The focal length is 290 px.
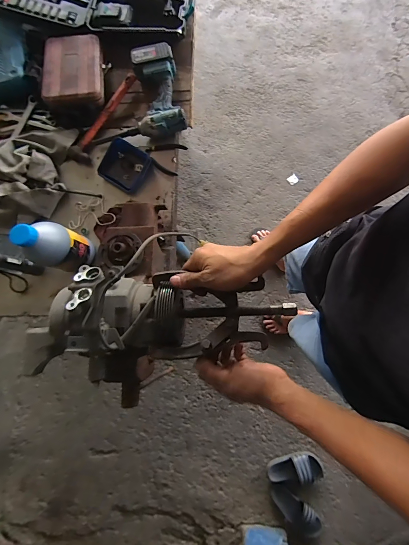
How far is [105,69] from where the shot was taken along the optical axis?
0.77 metres

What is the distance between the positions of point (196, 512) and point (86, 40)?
1775mm

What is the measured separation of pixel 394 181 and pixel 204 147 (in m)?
1.32

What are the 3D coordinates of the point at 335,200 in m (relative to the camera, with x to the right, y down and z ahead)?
(0.168, -0.093, 0.349)

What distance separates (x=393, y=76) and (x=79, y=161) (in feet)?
5.55

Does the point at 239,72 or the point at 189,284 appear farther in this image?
the point at 239,72

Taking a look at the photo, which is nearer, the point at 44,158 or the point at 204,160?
the point at 44,158

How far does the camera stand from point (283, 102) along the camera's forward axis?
145.8 cm

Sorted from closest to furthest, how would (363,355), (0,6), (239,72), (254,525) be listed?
(363,355) < (0,6) < (254,525) < (239,72)

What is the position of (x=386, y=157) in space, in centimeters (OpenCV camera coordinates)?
(21.5, -13.6, 30.8)

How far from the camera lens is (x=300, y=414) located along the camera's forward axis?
1.362ft

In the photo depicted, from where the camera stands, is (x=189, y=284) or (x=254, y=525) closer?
(x=189, y=284)

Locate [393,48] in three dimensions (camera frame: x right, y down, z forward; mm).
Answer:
(1061, -1255, 1376)

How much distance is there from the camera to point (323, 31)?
1.44 meters

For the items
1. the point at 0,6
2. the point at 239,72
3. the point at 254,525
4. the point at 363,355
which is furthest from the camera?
the point at 239,72

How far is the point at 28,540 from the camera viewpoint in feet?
4.65

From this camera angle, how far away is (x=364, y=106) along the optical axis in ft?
4.57

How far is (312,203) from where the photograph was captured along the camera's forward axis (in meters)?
0.36

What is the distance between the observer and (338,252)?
476mm

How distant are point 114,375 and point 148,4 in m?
0.97

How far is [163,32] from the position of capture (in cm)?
72.6

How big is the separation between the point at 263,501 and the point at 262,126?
173.8 centimetres

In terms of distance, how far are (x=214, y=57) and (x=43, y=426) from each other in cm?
205.6
